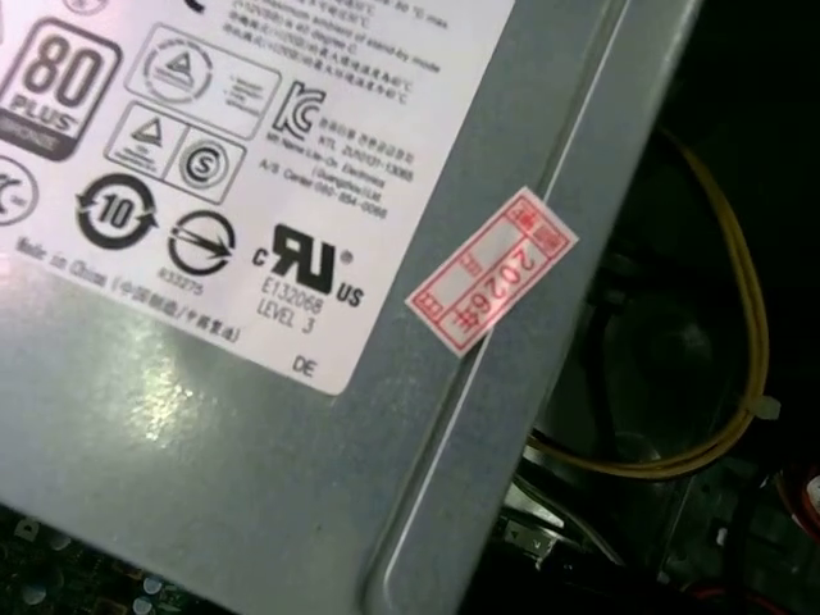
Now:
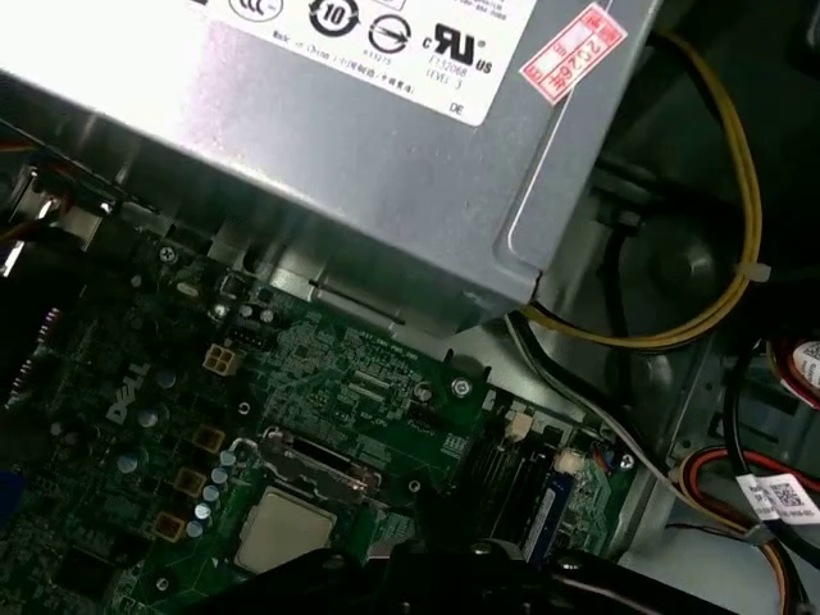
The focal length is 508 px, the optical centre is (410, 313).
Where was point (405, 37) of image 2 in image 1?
[226, 248]
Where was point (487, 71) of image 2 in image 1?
[355, 302]
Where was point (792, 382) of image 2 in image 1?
[804, 519]
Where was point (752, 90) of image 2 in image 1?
[754, 183]
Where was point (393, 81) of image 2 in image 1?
[206, 321]
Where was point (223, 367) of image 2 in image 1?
hidden
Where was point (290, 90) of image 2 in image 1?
[42, 337]
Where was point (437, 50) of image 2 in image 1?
[276, 269]
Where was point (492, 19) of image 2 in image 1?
[365, 217]
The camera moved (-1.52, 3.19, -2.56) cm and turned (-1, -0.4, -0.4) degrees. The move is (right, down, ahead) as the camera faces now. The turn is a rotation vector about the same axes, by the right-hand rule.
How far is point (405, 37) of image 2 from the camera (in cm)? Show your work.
In image 1: (226, 248)
Lens distortion: small
Without the rotation = (226, 248) rotated by (1, 0.4, 0.4) degrees = (230, 238)
Shift in y = 238 - 37 = 201 px
Pixels from centre = 238 - 313 = -75 px
Depth = (focal length * move down - pixels from centre * move ahead) / shift = (508 * 3.19 - (-75) * (-2.56)) / 201 = (1620.52 - 192) / 201 = 1428.52 / 201 = 7.1 cm
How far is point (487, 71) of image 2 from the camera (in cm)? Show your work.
In image 1: (355, 302)
Lens distortion: small
Without the rotation = (355, 302) rotated by (1, 0.4, 0.4) degrees = (359, 293)
Shift in y = 293 - 71 = 222 px
Pixels from centre = 293 - 313 = -20 px
Depth = (focal length * move down - pixels from centre * move ahead) / shift = (508 * 3.19 - (-20) * (-2.56)) / 222 = (1620.52 - 51.2) / 222 = 1569.32 / 222 = 7.1 cm
